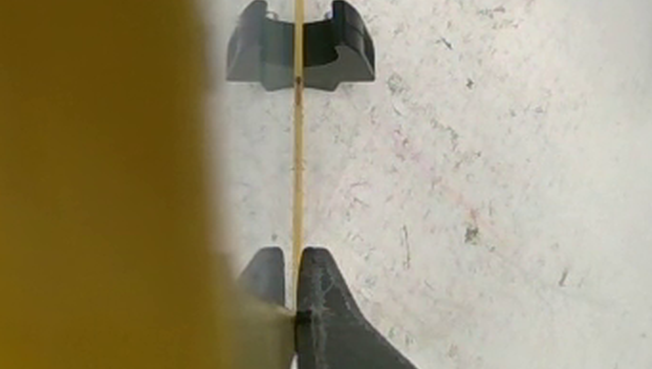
Tell me how far into the scene the point at (557, 165) sits, measured from the camera.
Options: 30 centimeters | 65 centimeters
30 centimeters
Need depth of the point at (612, 360) from the camera.
Options: 30 centimeters | 18 centimeters
30 centimeters
What's the distance from my viewpoint to the point at (391, 75)?
Options: 26 centimeters | 15 centimeters | 45 centimeters
26 centimeters
Who's farther from the camera here, the point at (469, 239) or the point at (345, 52)?
Options: the point at (469, 239) | the point at (345, 52)
the point at (469, 239)
The point at (551, 348) — depth?
Options: 17 centimeters | 28 centimeters
28 centimeters
At what distance from the camera does the point at (408, 253) appear?
Options: 26 centimeters | 13 centimeters
26 centimeters
dist the point at (612, 360) to the point at (345, 52)?
Options: 24 centimeters | 15 centimeters
15 centimeters
